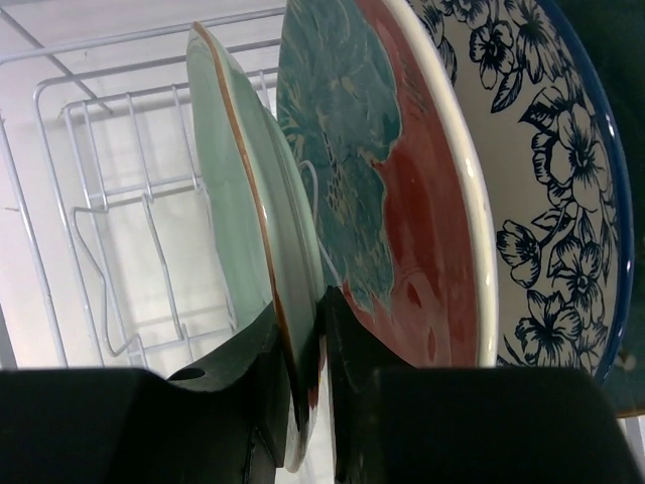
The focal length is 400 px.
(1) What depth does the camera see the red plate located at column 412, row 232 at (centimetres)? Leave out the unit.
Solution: 15.0
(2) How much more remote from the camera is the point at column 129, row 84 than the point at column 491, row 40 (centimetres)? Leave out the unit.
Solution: 15.2
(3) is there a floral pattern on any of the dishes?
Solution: yes, there is
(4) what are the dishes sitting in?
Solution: they're standing in a white wire dish rack.
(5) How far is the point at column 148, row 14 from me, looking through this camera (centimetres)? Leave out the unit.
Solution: 28.7
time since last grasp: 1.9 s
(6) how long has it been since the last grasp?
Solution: it's been 1.9 s since the last grasp.
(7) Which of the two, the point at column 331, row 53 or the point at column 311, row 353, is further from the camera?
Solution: point at column 331, row 53
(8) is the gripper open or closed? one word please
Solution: closed
